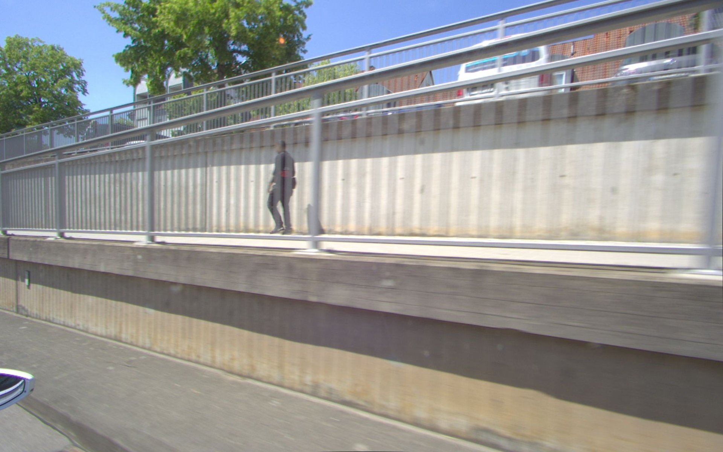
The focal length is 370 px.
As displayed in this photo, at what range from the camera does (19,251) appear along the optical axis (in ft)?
19.8

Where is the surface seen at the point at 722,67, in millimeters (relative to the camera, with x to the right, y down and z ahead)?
(1665, -733, 1705)

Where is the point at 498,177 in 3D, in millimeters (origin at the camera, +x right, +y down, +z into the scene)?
(2080, -808, 5644)

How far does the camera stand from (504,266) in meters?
2.27

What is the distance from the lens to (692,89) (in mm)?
1831

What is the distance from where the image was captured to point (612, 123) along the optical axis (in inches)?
190

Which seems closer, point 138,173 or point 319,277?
point 319,277

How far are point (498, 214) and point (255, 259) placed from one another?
395 centimetres

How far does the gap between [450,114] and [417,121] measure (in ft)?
1.15

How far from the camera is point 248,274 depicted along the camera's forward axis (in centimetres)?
316

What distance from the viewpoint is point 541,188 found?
17.5 ft

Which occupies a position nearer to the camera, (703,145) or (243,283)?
(243,283)

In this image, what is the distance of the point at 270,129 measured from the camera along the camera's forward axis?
10.7 ft

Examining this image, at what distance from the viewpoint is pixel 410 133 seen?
2.49 m

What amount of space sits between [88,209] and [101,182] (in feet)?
1.66

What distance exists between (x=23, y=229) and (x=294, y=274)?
6.25 m

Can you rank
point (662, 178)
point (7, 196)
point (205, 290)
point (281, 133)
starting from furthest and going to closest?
point (7, 196) > point (662, 178) > point (205, 290) > point (281, 133)

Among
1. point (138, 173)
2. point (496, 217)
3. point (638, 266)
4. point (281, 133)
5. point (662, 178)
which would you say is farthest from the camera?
point (496, 217)

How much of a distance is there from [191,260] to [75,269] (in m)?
2.87

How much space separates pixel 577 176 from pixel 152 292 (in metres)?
5.58

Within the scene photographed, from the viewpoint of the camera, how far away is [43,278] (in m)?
5.76

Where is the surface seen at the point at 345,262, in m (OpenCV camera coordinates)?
(-0.12, 0.20, 2.65)

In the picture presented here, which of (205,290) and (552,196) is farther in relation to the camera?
(552,196)
